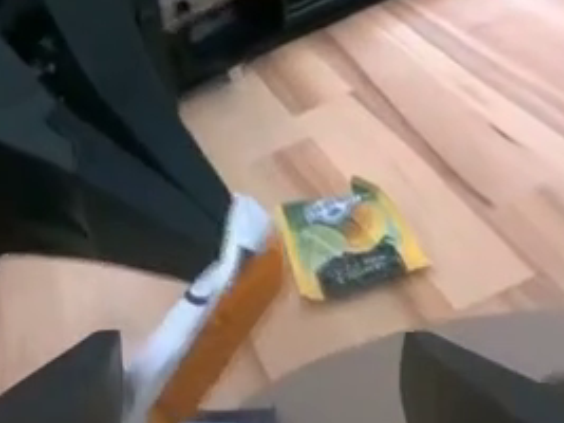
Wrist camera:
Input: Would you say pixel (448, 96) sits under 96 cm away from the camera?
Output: Yes
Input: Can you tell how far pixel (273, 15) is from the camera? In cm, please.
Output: 23.0 cm
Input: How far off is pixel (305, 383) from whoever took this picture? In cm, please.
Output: 31.8 cm
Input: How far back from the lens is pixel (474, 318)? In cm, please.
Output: 32.3 cm
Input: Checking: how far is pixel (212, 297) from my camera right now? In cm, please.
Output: 11.9 cm
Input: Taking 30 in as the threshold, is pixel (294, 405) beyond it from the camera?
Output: No
